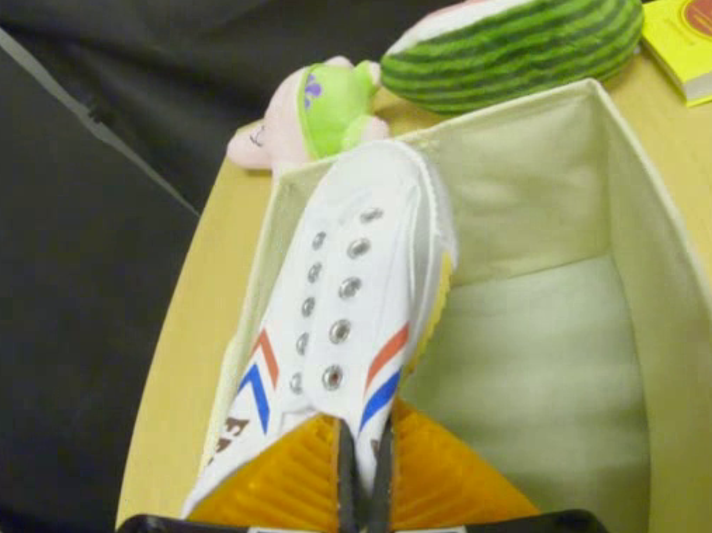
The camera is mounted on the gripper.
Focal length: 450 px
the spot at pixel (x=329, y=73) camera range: 431 millimetres
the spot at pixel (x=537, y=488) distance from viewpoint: 247 millimetres
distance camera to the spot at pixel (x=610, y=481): 224 millimetres
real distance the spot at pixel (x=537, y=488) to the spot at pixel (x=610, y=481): 50 millimetres
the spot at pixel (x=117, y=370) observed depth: 817 millimetres
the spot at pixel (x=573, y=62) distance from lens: 340 millimetres
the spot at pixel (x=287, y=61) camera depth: 646 millimetres
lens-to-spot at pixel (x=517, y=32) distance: 329 millimetres
